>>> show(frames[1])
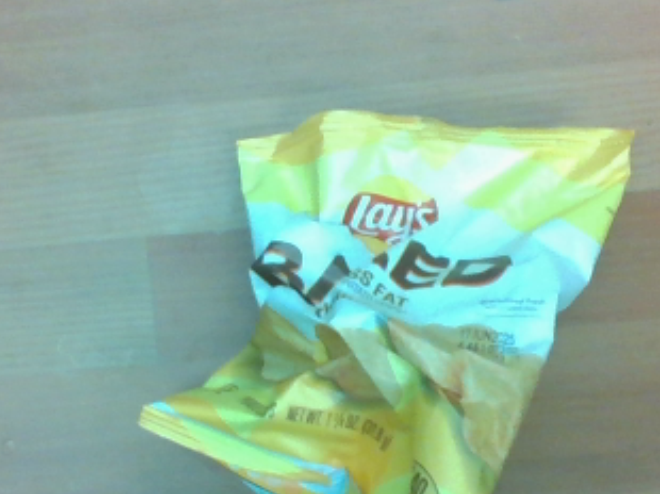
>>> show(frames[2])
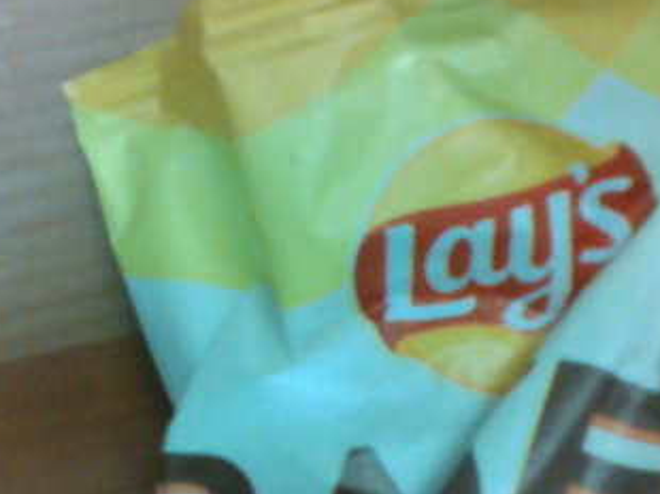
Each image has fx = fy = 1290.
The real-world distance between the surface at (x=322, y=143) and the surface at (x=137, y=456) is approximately 5 cm.
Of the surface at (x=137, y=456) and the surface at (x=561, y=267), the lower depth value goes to the surface at (x=561, y=267).
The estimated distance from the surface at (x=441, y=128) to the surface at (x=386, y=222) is 1 cm.
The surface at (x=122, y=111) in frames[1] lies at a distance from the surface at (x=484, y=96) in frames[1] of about 12 cm.
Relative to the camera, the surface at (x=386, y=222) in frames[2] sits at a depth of 11 cm.
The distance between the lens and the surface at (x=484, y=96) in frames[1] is 42 cm.
